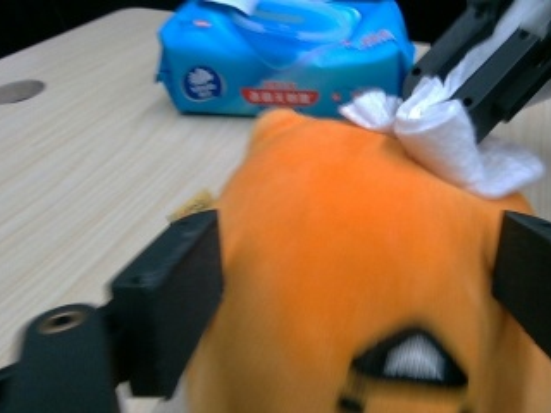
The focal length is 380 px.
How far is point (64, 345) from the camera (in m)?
0.053
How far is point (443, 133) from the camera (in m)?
0.105
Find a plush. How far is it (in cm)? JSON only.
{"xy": [359, 241], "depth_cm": 8.7}
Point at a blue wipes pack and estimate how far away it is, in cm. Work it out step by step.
Pixel: (266, 54)
Edge pixels: (160, 58), (412, 58)
Apparent size = 412 - 160 = 252 px
Actual size ≈ 19.4 cm
Distance = focal length × actual size / apparent size = 380 × 19.4 / 252 = 29.3 cm
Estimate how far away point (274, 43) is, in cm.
28.1
